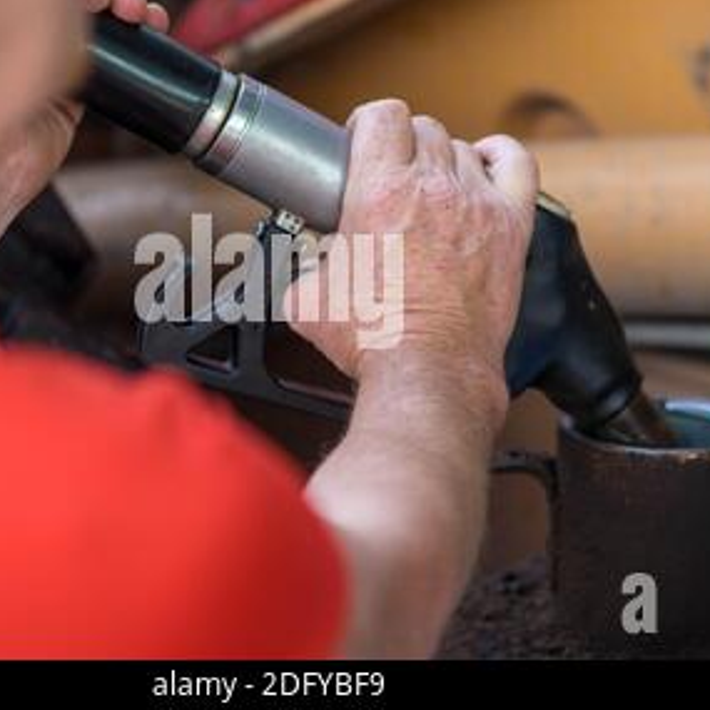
ok so the rusty metal cylinder at (663, 531) and the fuel nozzle, which one is further away from the camera in this shot
Answer:
the rusty metal cylinder
